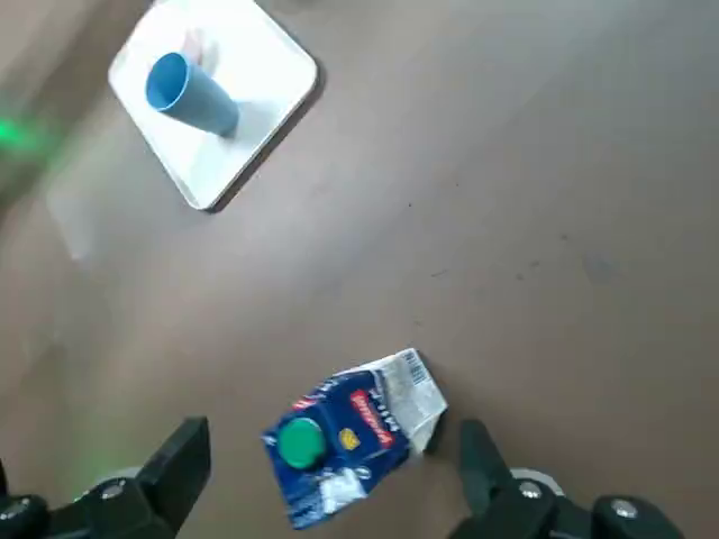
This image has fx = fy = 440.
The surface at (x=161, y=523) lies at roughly 11cm from the camera.
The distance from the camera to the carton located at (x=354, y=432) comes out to 30cm.
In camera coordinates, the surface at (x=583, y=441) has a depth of 39cm.
